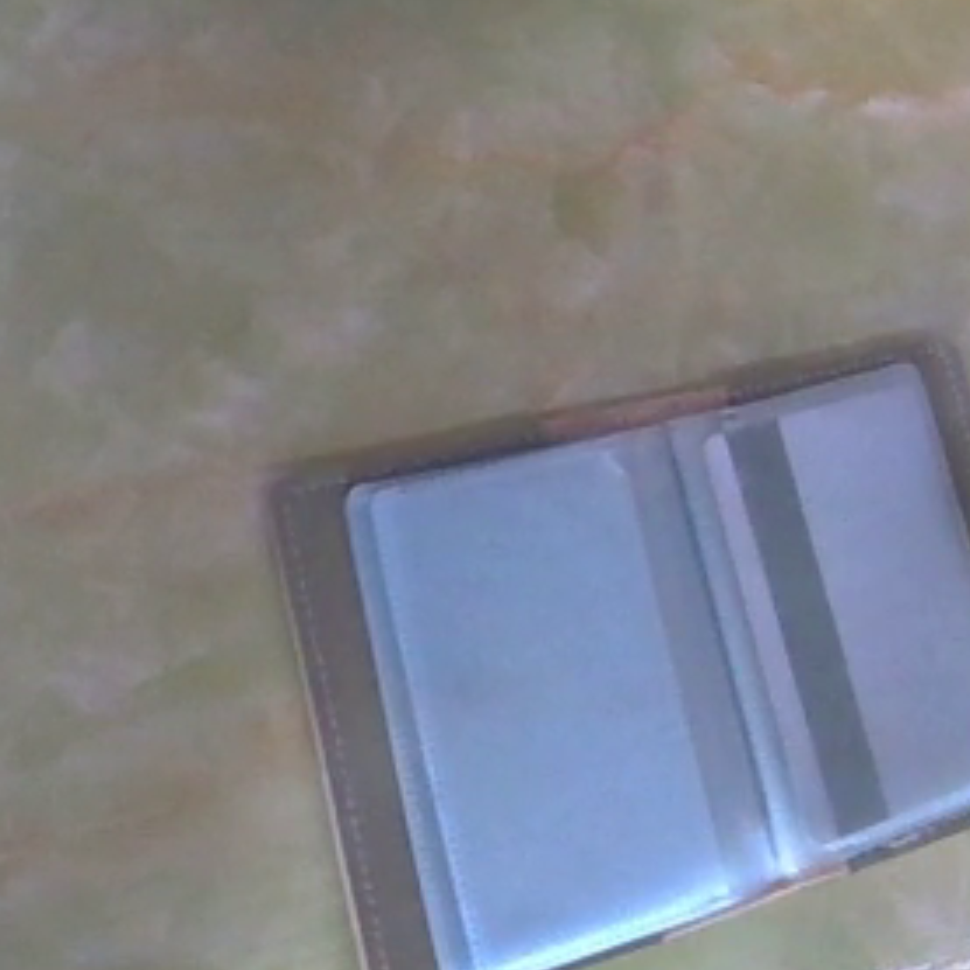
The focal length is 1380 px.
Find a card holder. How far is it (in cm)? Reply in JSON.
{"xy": [663, 660], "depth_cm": 27.3}
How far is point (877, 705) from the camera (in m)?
0.287
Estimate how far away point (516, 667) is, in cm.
26.5
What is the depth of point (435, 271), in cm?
28.7
